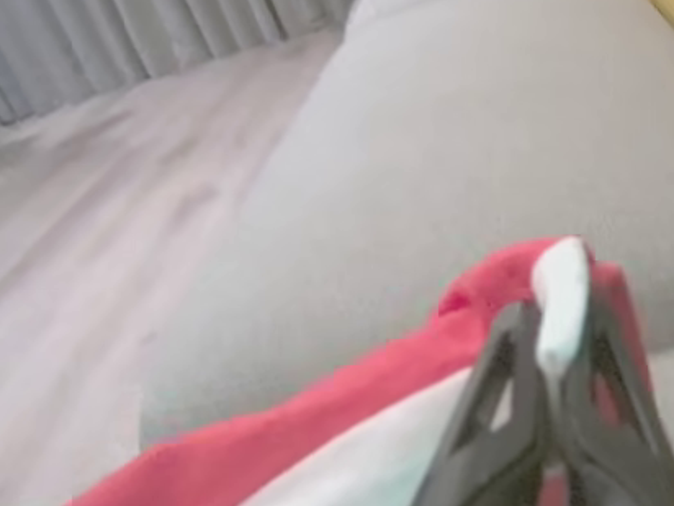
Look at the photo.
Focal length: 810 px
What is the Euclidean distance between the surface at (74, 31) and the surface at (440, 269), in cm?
~356.2 cm
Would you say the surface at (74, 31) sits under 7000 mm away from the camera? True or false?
true
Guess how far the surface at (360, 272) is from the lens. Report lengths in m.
~0.644 m
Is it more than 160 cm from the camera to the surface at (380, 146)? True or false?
false
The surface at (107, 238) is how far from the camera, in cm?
~213.4 cm
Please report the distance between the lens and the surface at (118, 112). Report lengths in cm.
~343.0 cm
